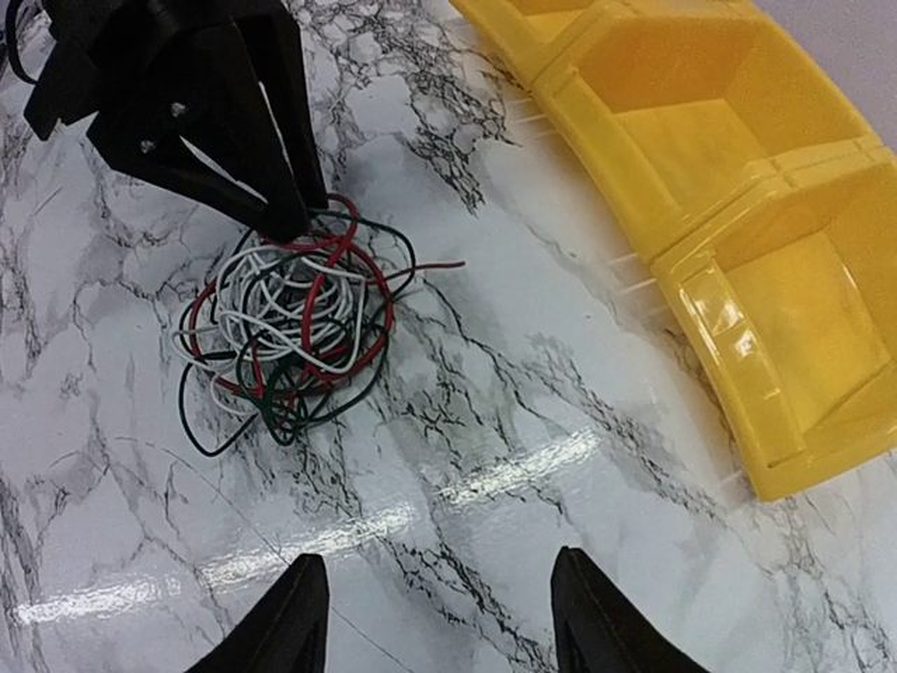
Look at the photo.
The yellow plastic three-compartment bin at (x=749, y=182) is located 185 millimeters from the end effector's fingertips.
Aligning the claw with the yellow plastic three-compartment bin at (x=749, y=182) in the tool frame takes 128 millimeters right and 71 millimeters up.
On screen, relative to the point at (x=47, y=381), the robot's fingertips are lower.
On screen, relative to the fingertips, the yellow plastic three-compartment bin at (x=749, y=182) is higher.
